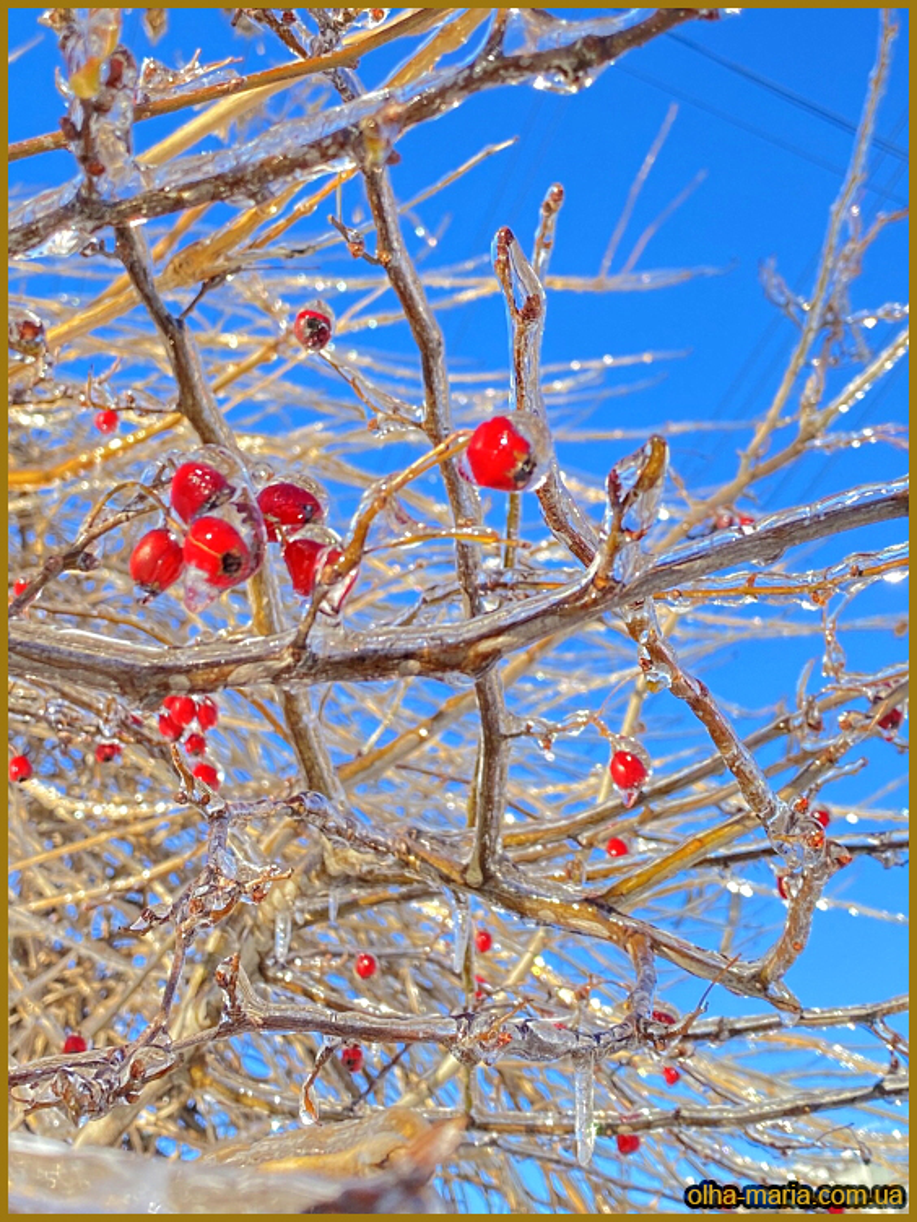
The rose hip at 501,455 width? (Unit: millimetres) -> approximately 11mm
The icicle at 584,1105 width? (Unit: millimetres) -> approximately 4mm
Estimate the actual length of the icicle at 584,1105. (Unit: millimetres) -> approximately 25mm
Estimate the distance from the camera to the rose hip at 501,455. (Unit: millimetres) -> approximately 221mm
